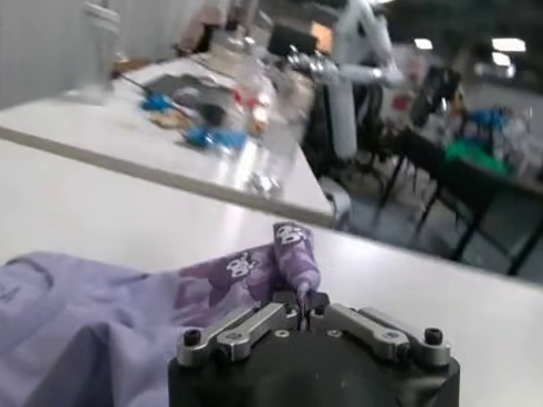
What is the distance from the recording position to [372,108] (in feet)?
12.27

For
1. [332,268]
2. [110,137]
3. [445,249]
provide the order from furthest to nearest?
[445,249], [110,137], [332,268]

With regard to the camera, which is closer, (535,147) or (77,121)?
(77,121)

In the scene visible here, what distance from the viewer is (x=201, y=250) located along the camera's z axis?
0.43 metres

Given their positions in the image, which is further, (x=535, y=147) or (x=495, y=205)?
(x=535, y=147)

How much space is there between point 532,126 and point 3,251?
7.89 metres

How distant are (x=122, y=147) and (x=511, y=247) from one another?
2630 millimetres

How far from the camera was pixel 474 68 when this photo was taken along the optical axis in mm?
6439

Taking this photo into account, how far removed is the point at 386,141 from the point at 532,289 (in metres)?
2.93

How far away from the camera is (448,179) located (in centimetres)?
246.0

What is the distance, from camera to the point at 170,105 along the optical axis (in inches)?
35.04

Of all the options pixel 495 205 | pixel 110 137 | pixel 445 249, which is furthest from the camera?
pixel 445 249

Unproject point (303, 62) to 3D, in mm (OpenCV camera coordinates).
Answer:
(171, -745, 1936)

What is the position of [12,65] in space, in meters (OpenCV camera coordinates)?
(-1.262, -0.670, 1.799)

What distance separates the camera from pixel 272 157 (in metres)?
0.65

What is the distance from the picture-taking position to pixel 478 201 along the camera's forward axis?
2182 mm

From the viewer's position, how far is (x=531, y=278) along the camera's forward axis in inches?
114.26

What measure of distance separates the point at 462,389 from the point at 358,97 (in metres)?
3.73

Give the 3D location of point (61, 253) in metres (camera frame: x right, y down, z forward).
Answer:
(-0.185, 0.044, 0.321)

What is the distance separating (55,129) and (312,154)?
2129 millimetres

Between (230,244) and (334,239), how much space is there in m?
0.18

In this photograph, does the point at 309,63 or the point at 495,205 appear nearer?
the point at 309,63

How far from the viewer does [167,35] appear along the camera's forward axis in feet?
14.58
